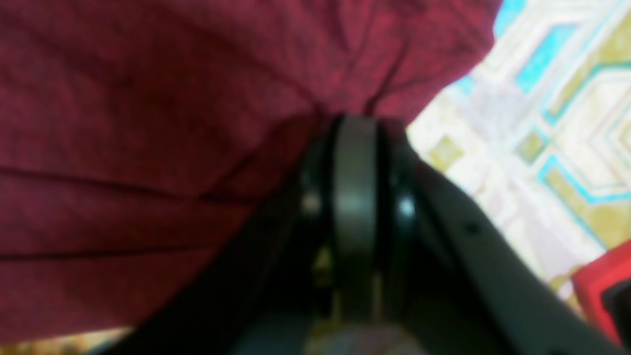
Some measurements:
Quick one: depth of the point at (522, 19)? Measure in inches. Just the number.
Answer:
4.4
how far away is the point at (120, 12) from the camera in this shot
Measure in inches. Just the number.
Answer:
4.1
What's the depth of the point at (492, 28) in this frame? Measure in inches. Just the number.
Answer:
4.2
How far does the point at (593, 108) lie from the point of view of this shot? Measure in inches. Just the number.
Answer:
4.7
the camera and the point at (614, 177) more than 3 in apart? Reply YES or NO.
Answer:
YES.
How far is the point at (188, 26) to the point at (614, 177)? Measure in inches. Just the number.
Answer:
4.5
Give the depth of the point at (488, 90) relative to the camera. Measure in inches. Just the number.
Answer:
4.6
